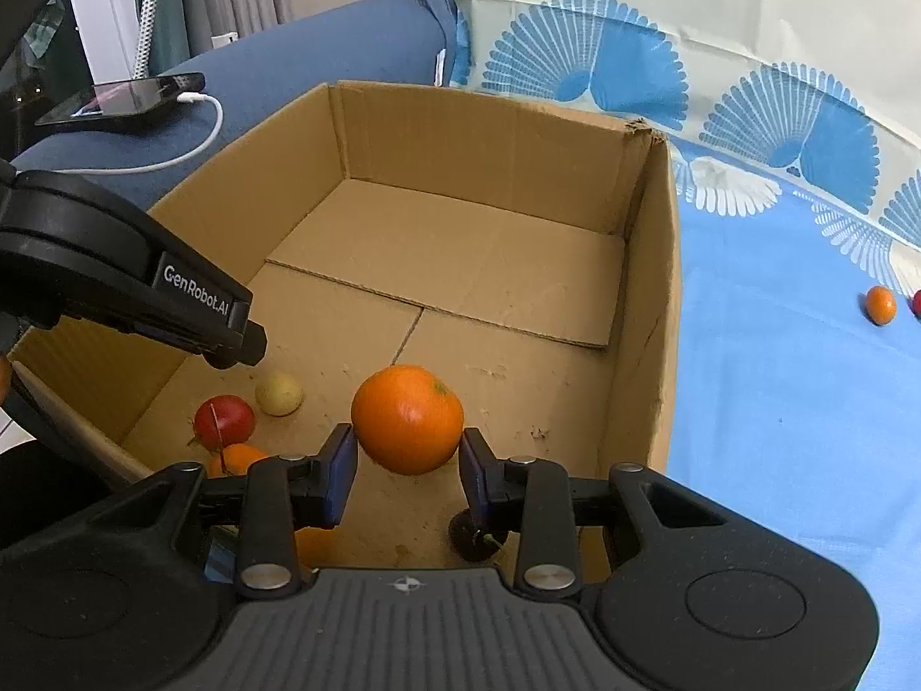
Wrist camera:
The span of the large orange at <406, 418> from edge to edge is 3.4 cm.
Measured from the camera, the closer of the red tomato at <225, 420> and the large orange at <406, 418> is the large orange.
Along the camera's viewing axis, the yellowish fruit at <280, 392> is 26.4 cm out.
